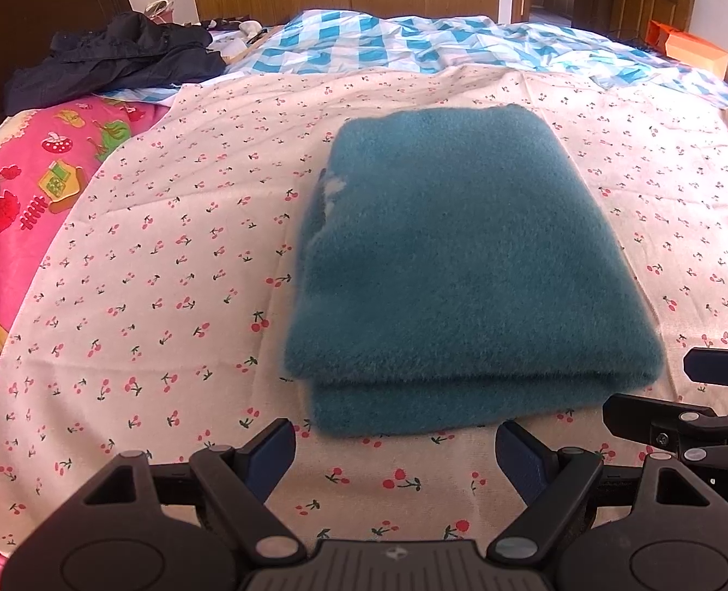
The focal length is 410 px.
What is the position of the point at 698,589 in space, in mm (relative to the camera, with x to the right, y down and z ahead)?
(50, 43, 32)

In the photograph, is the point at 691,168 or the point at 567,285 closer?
the point at 567,285

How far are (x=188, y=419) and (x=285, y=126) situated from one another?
39.7 centimetres

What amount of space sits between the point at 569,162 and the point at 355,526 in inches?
12.22

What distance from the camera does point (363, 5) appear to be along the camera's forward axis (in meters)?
1.803

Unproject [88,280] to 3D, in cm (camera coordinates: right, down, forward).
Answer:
(-26.8, -2.1, 32.9)

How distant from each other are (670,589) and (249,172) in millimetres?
435

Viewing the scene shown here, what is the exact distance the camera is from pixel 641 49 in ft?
3.081

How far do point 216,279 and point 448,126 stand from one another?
22.6cm

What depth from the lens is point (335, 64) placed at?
66.8 centimetres

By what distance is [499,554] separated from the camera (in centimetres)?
5.2

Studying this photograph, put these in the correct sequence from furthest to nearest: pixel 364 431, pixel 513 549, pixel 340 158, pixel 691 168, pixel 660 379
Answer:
pixel 691 168 → pixel 340 158 → pixel 660 379 → pixel 364 431 → pixel 513 549

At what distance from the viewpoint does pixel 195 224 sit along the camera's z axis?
0.361m

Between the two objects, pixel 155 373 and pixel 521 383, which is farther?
pixel 155 373

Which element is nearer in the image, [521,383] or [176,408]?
[521,383]

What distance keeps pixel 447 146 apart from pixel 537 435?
0.215 metres

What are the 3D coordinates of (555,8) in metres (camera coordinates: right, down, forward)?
(2.165, -3.533, 3.566)

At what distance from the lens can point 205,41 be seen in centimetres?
77.5

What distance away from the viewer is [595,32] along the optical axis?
247.8 cm

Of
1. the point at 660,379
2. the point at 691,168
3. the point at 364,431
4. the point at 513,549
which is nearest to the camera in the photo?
the point at 513,549

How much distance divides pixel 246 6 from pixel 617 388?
242.1cm

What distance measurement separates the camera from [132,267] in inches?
13.18

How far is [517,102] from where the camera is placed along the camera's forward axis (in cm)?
48.8
